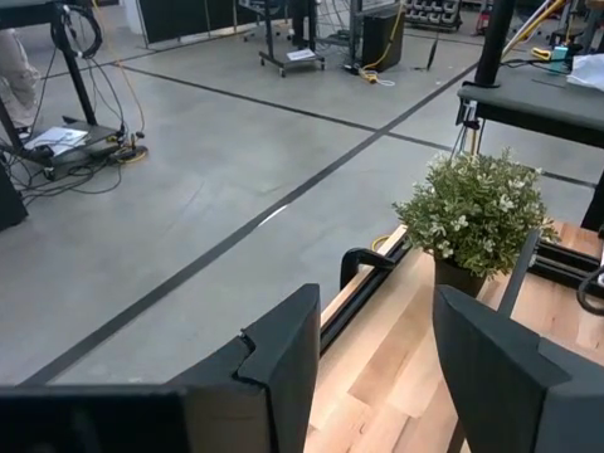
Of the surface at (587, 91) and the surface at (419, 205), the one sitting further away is the surface at (587, 91).
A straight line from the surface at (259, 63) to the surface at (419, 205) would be 448 centimetres long.
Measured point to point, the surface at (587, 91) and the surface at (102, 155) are 275 centimetres apart.
